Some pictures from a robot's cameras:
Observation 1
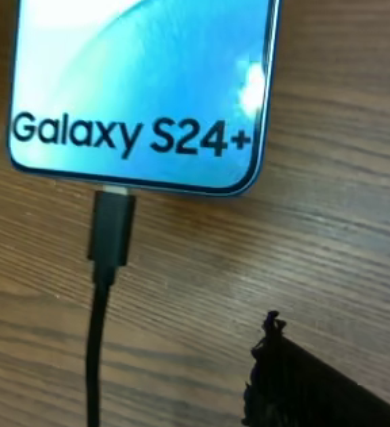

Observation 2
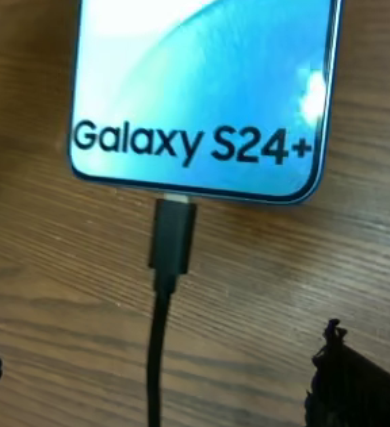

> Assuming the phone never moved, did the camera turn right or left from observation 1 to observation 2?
left
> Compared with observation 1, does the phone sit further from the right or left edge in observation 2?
left
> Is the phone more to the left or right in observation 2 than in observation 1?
right
